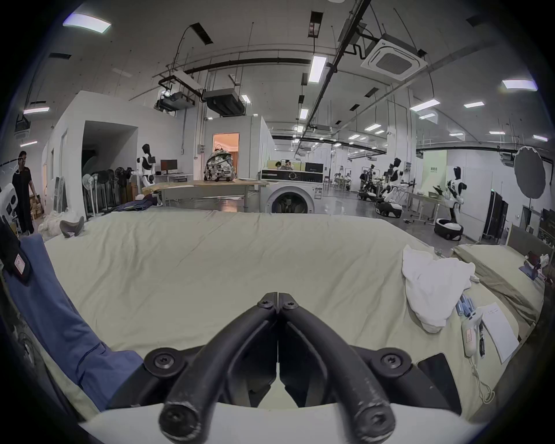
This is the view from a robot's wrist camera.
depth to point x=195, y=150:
17.6 ft
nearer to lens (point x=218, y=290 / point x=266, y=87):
point x=218, y=290
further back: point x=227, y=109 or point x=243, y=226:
point x=227, y=109
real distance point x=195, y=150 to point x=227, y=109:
6.4 ft
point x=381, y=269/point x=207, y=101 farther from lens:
point x=207, y=101
